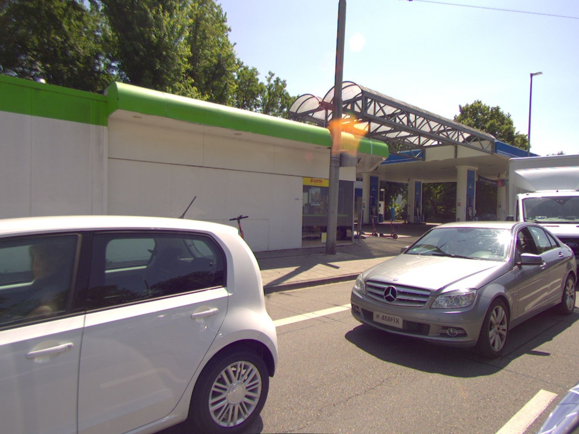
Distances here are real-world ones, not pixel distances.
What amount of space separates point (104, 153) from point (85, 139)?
481 mm

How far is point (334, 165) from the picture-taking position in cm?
1144

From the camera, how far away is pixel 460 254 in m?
4.77

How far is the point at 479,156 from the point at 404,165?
234 inches

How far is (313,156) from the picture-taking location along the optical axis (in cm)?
1250

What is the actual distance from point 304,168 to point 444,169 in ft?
69.8

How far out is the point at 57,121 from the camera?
24.9ft

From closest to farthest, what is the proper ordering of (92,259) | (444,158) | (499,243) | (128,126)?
(92,259) → (499,243) → (128,126) → (444,158)

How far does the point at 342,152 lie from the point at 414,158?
49.0ft

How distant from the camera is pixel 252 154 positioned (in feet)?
35.9

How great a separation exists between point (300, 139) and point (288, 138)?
45 centimetres

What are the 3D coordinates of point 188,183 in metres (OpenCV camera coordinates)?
(-2.72, -0.88, 9.72)

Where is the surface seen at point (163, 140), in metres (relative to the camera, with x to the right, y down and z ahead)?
(-3.24, -1.90, 9.22)

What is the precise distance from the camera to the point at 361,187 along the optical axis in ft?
133

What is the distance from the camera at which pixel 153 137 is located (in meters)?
9.07

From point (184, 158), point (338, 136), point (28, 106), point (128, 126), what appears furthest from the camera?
point (338, 136)

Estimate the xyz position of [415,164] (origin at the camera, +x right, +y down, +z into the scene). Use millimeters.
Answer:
(9581, -3803, 27080)

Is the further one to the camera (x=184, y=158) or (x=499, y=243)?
(x=184, y=158)

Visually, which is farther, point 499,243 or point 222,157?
point 222,157

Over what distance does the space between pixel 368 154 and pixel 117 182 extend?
27.4 ft

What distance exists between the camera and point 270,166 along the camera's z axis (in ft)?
37.3

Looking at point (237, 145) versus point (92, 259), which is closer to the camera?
point (92, 259)

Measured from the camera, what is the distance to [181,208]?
9609mm
